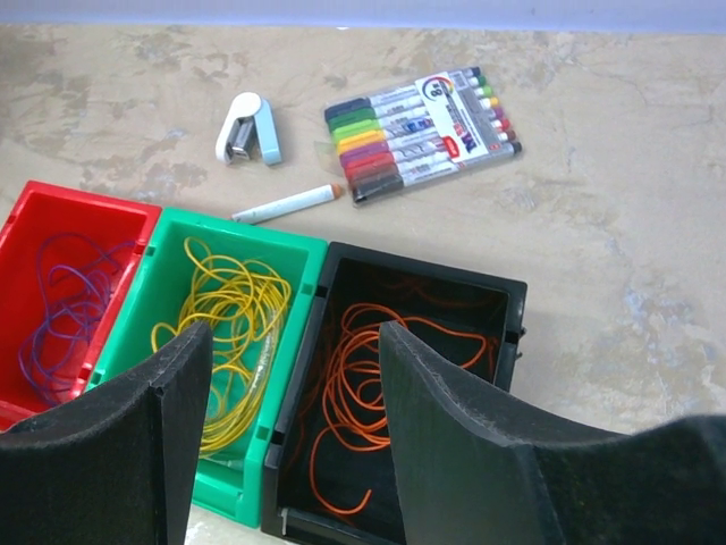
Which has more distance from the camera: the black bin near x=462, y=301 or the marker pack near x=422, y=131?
The marker pack is the farther one.

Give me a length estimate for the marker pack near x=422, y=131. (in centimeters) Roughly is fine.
14 cm.

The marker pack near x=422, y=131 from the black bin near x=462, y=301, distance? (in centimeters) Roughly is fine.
Looks like 17 cm.

